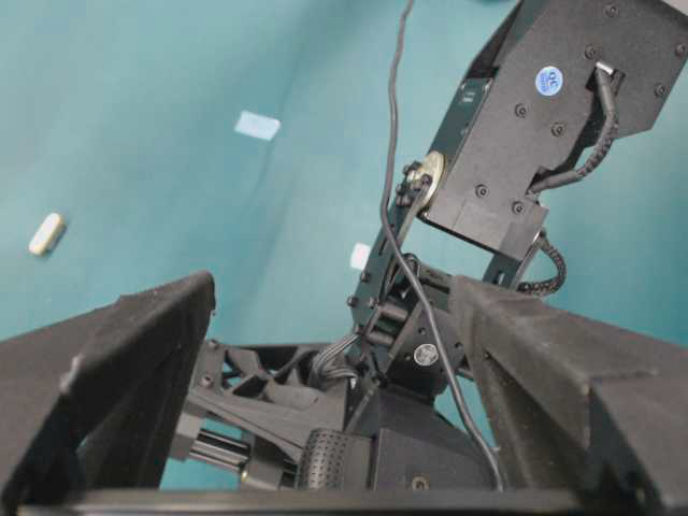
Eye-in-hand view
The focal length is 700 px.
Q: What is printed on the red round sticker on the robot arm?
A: The round sticker is blue, not red, and it reads QC.
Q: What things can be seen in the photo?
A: Dark gripper jaws, a black robot arm, cables, a small cream piece, pale patches, a teal surface
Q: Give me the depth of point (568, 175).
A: ~24.4 cm
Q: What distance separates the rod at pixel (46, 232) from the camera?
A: ~39.4 cm
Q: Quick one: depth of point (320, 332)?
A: ~42.8 cm
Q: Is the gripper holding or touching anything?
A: No, there is nothing between its jaws that it is gripping.
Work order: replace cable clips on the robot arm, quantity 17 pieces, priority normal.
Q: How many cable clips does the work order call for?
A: 17 pieces
